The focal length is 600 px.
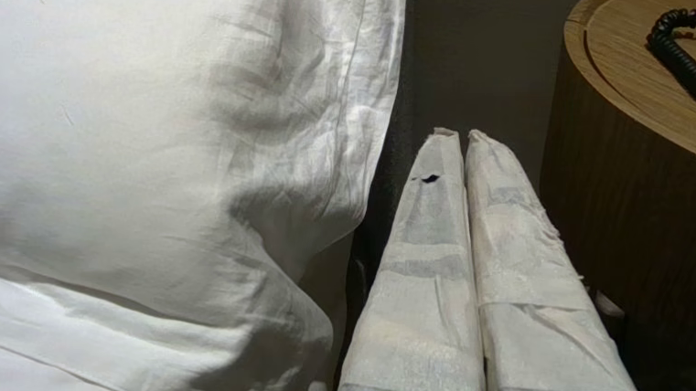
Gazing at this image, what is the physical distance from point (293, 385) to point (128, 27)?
21.6cm

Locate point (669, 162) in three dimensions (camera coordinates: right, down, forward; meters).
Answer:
(0.203, -0.021, 0.355)

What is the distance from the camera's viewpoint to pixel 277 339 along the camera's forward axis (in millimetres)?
315

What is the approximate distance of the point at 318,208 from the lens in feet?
1.175

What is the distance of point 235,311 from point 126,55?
14.3 centimetres

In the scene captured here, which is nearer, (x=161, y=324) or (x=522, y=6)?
(x=161, y=324)

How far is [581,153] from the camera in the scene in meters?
0.437

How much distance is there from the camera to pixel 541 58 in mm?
767

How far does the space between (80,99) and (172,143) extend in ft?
0.167

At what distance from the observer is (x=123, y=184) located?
28.6 centimetres

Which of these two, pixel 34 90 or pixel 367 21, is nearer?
pixel 34 90

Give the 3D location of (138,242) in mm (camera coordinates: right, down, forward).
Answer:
(-95, 22, 283)

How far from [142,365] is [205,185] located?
0.085m

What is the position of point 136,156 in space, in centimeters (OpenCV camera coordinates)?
(-9.9, -1.8, 29.0)

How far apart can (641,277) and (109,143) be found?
0.358 metres

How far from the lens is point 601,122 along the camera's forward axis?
0.403 metres

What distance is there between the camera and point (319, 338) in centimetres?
36.0

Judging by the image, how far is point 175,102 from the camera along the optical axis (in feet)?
1.001

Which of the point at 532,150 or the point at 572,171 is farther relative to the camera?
the point at 532,150

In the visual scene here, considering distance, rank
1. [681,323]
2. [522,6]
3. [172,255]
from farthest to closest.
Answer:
[522,6]
[681,323]
[172,255]

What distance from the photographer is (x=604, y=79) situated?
42.2 centimetres

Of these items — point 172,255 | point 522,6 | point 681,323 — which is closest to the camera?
point 172,255

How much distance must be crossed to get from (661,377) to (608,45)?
59.3 centimetres
